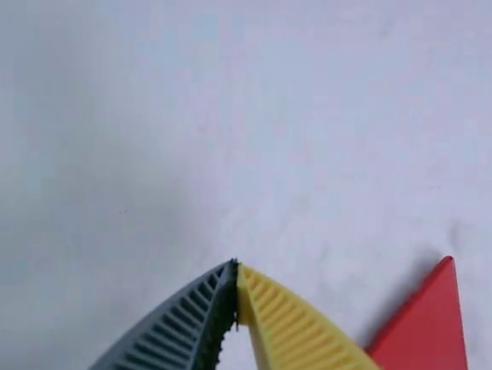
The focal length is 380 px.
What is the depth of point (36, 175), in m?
0.18
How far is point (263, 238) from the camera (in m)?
0.17
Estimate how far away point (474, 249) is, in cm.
17.6
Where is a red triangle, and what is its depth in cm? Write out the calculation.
Location: (425, 343)
Opposite edges: (369, 344), (463, 332)
Apparent size = √((463 - 369)² + (344 - 332)²) = 95 px
Real size ≈ 3.8 cm
Distance = focal length · real size / apparent size = 380 · 3.8 / 95 = 15.2 cm
